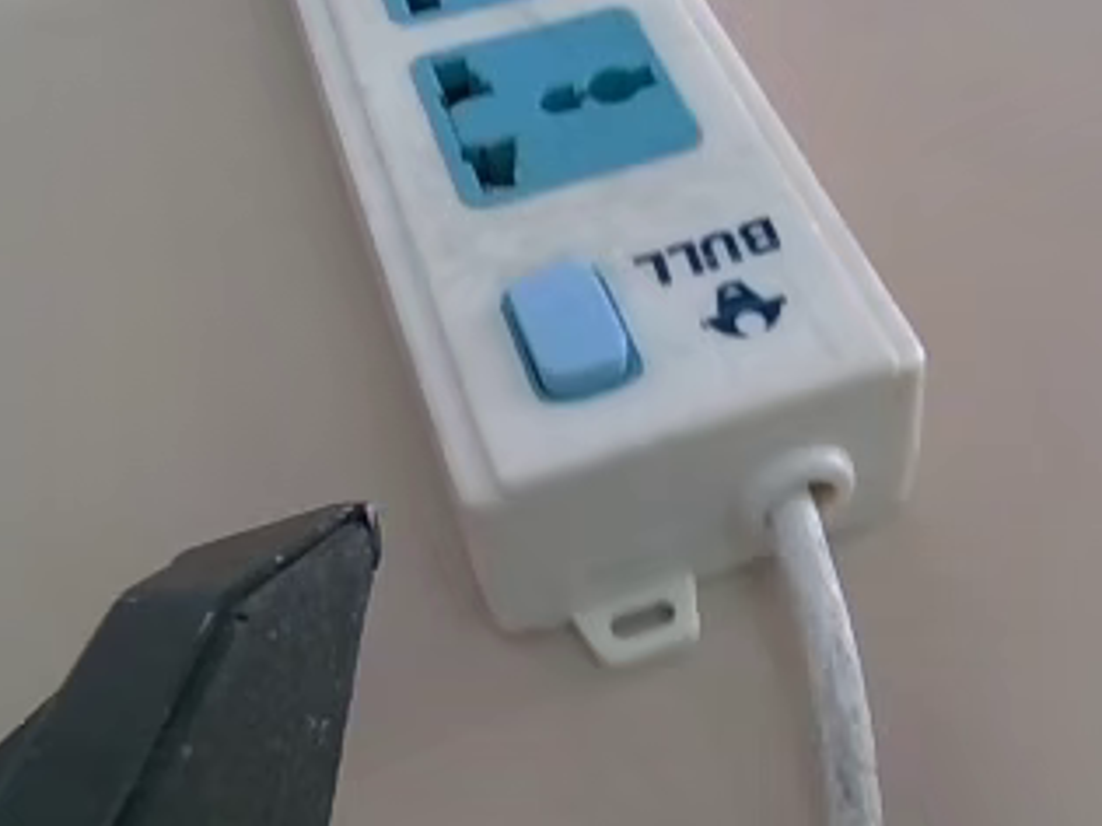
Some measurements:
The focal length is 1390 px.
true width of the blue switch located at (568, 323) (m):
0.01
